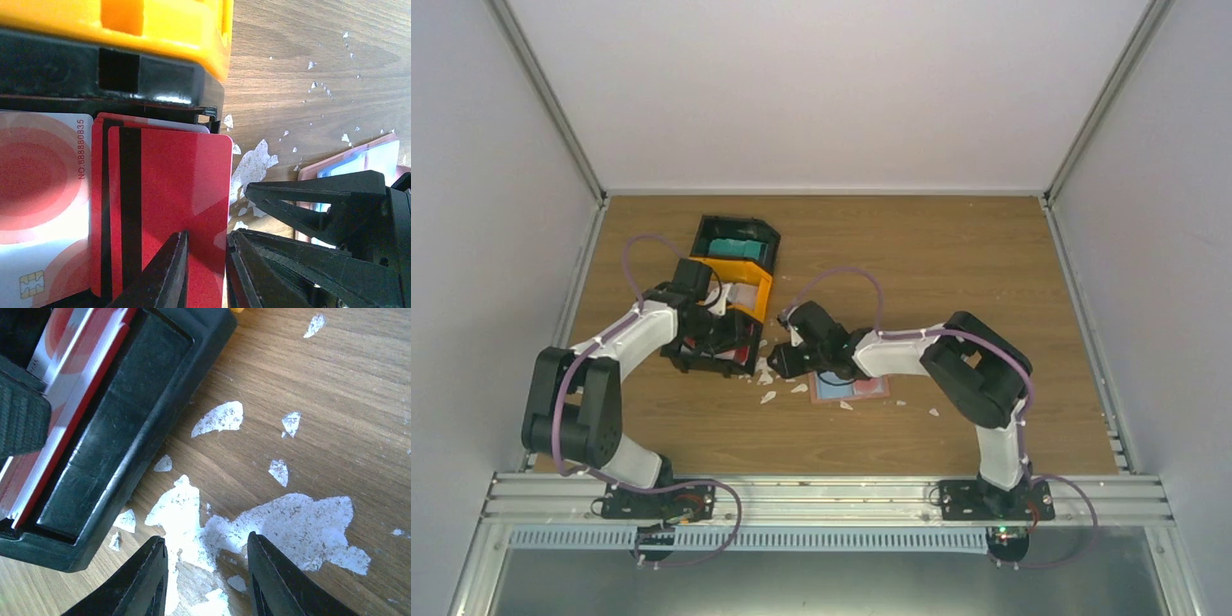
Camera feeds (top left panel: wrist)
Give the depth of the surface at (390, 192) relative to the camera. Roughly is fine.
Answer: around 14 cm
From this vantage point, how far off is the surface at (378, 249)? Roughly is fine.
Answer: around 13 cm
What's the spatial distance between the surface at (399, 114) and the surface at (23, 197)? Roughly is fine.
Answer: around 34 cm
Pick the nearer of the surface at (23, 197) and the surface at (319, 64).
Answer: the surface at (23, 197)
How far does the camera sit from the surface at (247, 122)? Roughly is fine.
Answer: around 16 cm
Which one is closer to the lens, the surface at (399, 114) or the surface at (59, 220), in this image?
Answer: the surface at (59, 220)
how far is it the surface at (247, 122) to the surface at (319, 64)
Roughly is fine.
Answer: around 8 cm
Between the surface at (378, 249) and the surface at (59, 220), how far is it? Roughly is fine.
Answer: around 16 cm
